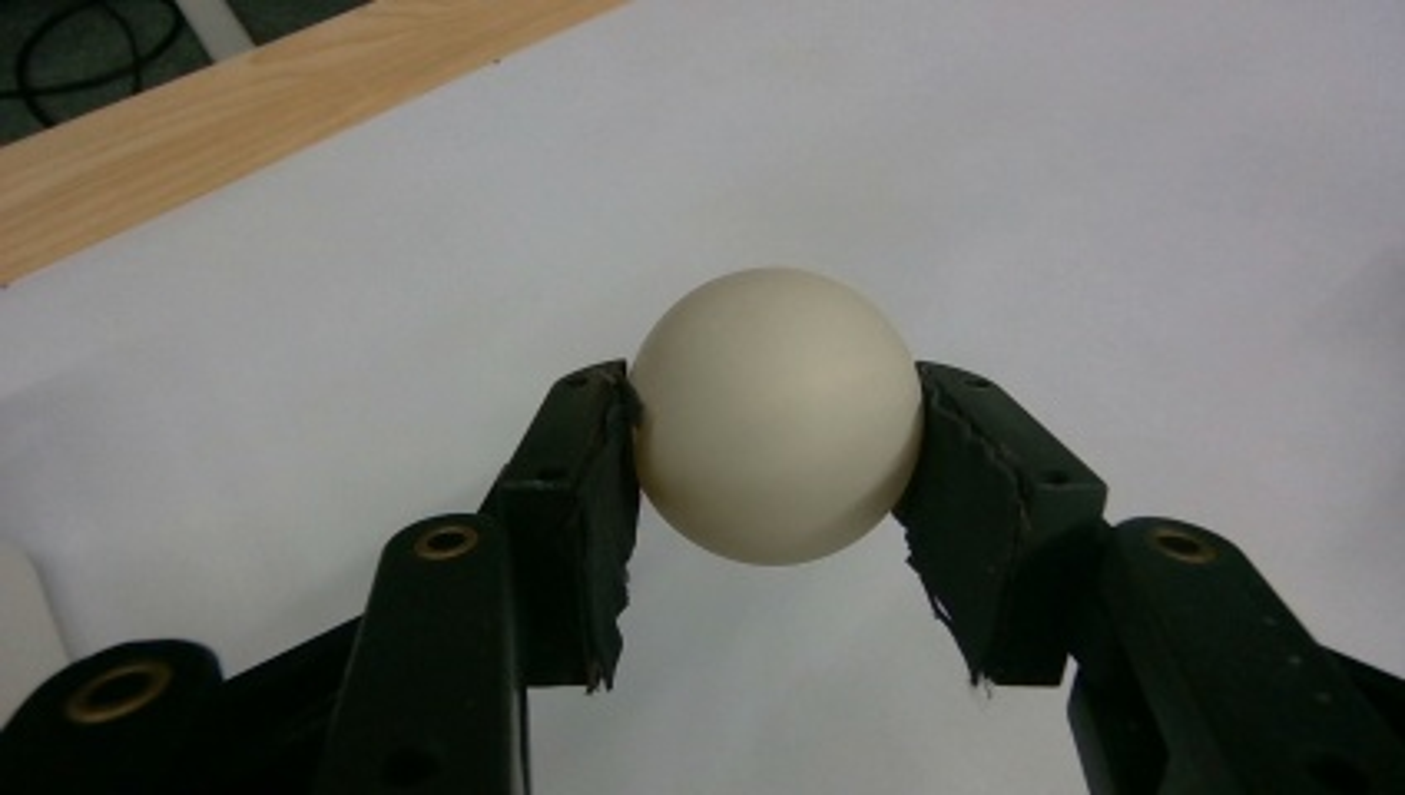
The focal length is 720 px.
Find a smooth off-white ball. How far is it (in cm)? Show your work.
Pixel: (773, 375)
Edges: (775, 269), (775, 561)
Span in the image = 561 - 269 = 292 px
Actual span: about 3.7 cm
Depth = focal length * actual span / span in the image = 720 * 3.7 / 292 = 9.1 cm
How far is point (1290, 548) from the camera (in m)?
0.229
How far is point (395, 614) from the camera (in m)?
0.061
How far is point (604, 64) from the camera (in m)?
0.314
